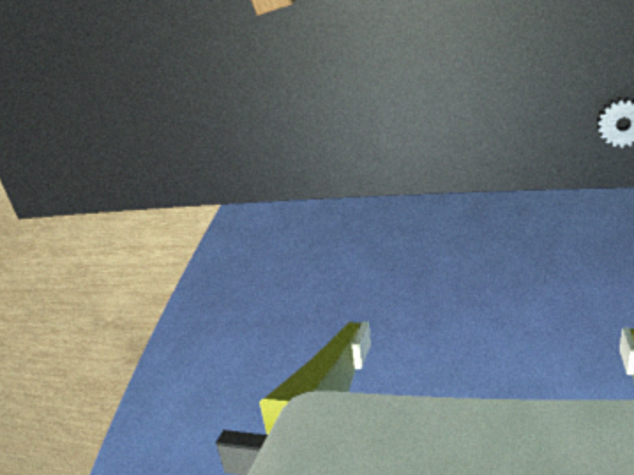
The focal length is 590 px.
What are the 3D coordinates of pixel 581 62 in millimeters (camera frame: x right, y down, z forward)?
(193, -134, 398)

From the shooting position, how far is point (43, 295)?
175.6 cm

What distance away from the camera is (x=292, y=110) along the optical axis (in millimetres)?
480

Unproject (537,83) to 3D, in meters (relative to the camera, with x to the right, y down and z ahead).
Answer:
(0.164, -0.119, 0.418)

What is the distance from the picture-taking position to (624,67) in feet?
1.283

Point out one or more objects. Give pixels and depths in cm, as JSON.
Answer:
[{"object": "gear", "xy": [618, 112], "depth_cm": 40.6}]

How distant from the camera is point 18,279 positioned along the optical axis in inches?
68.48

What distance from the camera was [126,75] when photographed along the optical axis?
49.2 cm

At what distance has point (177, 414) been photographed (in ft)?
2.554

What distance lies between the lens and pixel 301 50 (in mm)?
446

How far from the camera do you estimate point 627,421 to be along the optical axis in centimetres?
9.1
